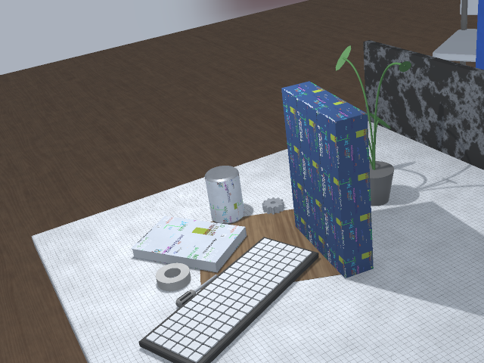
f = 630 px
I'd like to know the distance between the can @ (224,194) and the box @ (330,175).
0.32 m
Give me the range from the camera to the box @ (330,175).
1.08 m
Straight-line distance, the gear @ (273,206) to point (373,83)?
0.54 m
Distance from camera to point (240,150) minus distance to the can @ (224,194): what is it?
1.89 m
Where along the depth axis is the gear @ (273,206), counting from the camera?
1.39 m
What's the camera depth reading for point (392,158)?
1.56 m
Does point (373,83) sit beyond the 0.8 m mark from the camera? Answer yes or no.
Yes
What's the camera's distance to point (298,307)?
1.09 m
